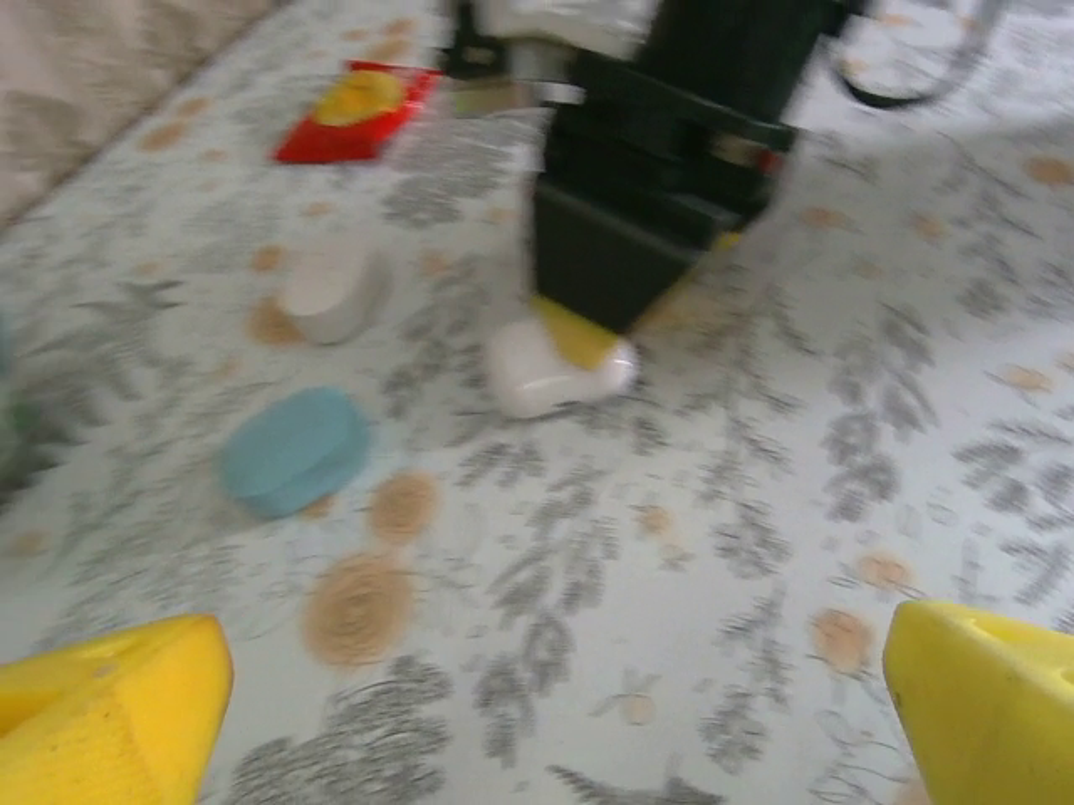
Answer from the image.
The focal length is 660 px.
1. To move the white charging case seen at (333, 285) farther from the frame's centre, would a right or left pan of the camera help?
right
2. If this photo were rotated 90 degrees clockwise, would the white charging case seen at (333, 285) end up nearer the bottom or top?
top
